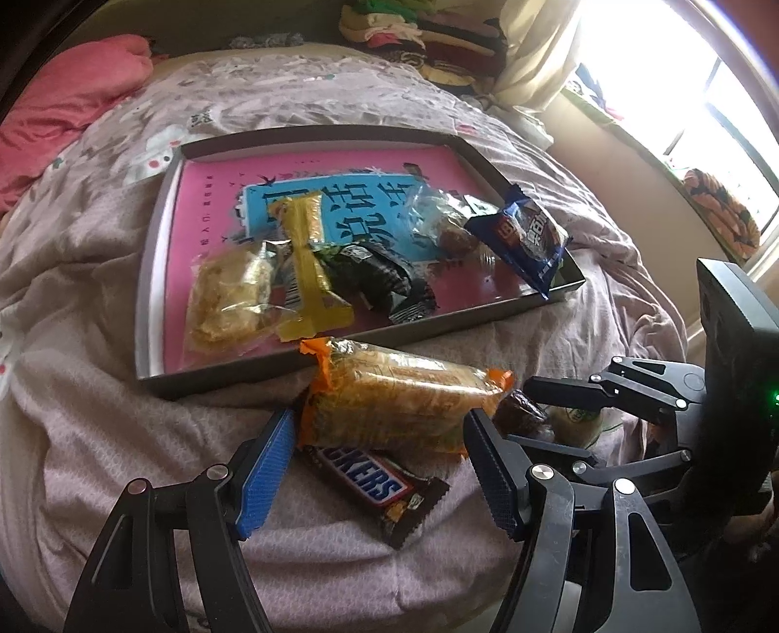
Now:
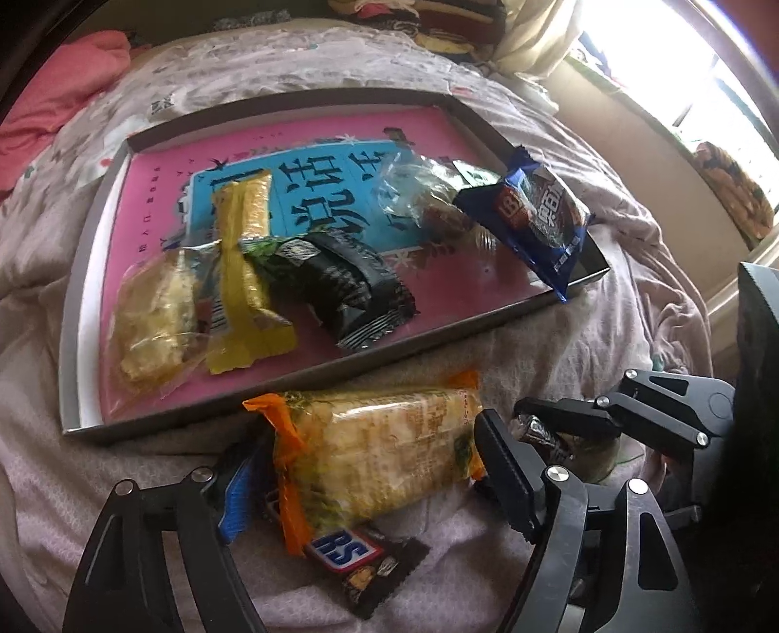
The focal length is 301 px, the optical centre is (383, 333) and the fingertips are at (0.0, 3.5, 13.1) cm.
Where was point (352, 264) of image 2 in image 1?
[397, 264]
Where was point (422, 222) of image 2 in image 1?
[440, 242]
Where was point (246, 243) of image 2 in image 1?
[313, 244]
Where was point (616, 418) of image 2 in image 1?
[607, 390]
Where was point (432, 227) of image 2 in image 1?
[447, 245]
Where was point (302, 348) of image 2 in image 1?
[356, 324]
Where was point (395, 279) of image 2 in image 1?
[424, 279]
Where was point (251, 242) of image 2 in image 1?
[317, 244]
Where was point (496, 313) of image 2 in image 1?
[497, 306]
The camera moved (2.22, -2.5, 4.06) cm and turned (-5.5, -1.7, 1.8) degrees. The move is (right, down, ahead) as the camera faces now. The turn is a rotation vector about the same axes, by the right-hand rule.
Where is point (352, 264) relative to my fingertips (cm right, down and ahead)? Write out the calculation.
Same point in image 1: (397, 264)
Lens distortion: small
Without the rotation = (397, 264) rotated by (5.5, 1.7, -1.8) degrees = (404, 232)
Disparity in x = 404 - 352 = 52 px
Pixels from centre = 404 - 383 = 21 px
Depth = (focal length × move right - pixels from centre × move ahead) / disparity = (301 × 2.22 - 21 × 4.06) / 52 = (668.22 - 85.26) / 52 = 582.96 / 52 = 11.2 cm
Right of the camera = (x - centre x) × depth / focal length = (352 - 383) × 11.2 / 301 = -1.2 cm
Down from the camera = (y - centre y) × depth / focal length = (264 - 333) × 11.2 / 301 = -2.6 cm
From the fingertips = (right, down, depth) - fingertips = (-1.2, -2.6, 11.2) - (0.0, 3.5, 13.1) = (-1.2, -6.1, -1.9) cm
Between the fingers? no
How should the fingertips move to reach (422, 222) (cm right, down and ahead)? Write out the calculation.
Same point in image 1: (440, 242)
Lens distortion: small
Without the rotation = (440, 242) rotated by (5.5, 1.7, -1.8) degrees = (448, 207)
Disparity in x = 448 - 422 = 26 px
Pixels from centre = 448 - 383 = 65 px
Depth = (focal length × move right - pixels from centre × move ahead) / disparity = (301 × 2.22 - 65 × 4.06) / 26 = (668.22 - 263.9) / 26 = 404.32 / 26 = 15.6 cm
Right of the camera ≈ 2.2 cm
Down from the camera ≈ -6.0 cm
From the fingertips = (right, down, depth) - fingertips = (2.2, -6.0, 15.6) - (0.0, 3.5, 13.1) = (2.2, -9.5, 2.5) cm
Between the fingers? no
